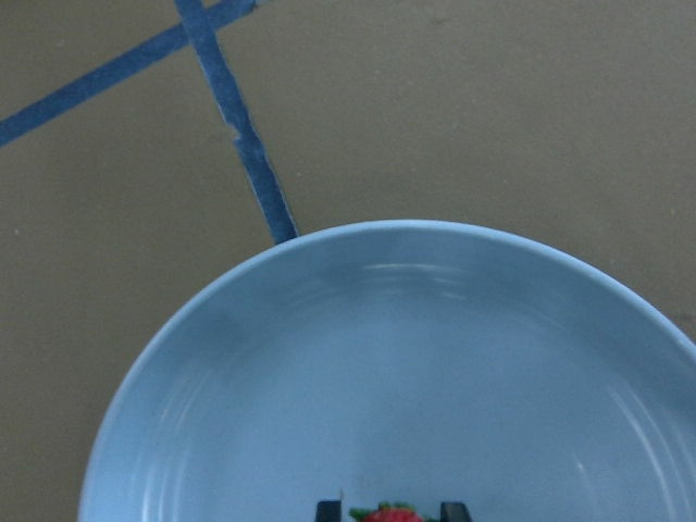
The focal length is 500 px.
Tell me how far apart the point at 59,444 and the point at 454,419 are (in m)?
0.144

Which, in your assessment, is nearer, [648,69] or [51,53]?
[648,69]

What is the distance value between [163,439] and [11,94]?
0.150m

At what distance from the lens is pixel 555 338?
6.02 inches

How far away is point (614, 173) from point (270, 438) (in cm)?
14.2

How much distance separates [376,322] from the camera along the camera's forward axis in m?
0.164

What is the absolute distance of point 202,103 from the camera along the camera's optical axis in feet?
0.612

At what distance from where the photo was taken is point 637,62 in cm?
16.3

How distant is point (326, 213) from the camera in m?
0.176

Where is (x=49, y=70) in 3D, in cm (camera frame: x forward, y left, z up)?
(19.8, 11.9, 7.5)

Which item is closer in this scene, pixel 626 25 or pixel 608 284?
pixel 608 284

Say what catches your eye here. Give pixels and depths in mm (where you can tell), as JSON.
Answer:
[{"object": "plate", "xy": [382, 360], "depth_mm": 164}, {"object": "red berry", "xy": [390, 513]}]

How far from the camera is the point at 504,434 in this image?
0.514 feet

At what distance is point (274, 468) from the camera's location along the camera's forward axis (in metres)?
0.167

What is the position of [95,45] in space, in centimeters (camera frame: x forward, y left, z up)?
(19.6, 9.9, 8.4)

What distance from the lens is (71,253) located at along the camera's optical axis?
191mm

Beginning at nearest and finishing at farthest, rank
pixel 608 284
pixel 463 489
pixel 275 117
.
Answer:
pixel 608 284 → pixel 463 489 → pixel 275 117

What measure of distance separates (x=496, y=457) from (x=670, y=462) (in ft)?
0.159
